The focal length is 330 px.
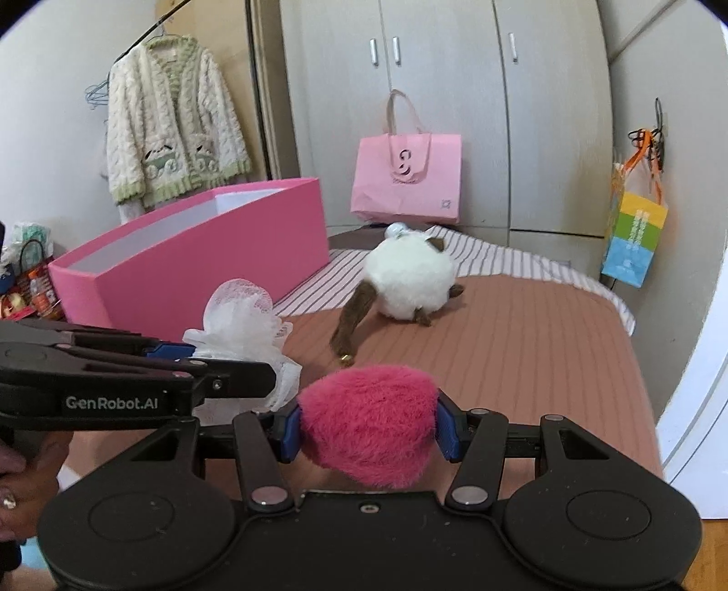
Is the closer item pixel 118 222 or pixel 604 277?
pixel 604 277

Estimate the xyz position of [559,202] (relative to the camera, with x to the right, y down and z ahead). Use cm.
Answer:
(60.0, -37.1, 89.2)

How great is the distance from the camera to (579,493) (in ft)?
0.166

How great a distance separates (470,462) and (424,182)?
916 millimetres

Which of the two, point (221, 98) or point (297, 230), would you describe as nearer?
point (297, 230)

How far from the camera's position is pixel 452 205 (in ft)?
2.807

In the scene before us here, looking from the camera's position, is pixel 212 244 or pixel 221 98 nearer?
pixel 212 244

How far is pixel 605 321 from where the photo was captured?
10.55 inches

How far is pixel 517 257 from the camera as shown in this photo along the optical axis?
40.1 centimetres

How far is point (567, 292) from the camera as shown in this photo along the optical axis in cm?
31.6

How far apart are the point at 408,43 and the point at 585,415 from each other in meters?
1.077

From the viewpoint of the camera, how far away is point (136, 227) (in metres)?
0.349

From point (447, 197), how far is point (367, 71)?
495 mm

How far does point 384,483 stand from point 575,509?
0.234 ft

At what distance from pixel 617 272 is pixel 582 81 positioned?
62.4 centimetres

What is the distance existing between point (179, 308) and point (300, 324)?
0.112m

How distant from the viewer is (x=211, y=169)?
107.8cm

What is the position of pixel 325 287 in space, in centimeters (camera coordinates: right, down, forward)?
(-4.6, -3.7, 36.9)

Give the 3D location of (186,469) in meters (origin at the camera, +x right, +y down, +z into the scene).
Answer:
(-0.039, 0.032, 0.060)

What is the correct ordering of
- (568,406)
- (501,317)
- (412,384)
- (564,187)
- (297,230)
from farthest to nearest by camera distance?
1. (564,187)
2. (297,230)
3. (501,317)
4. (568,406)
5. (412,384)

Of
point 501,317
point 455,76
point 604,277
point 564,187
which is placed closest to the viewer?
point 501,317

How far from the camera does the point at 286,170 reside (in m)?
1.269

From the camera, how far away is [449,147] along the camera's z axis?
83.7 centimetres
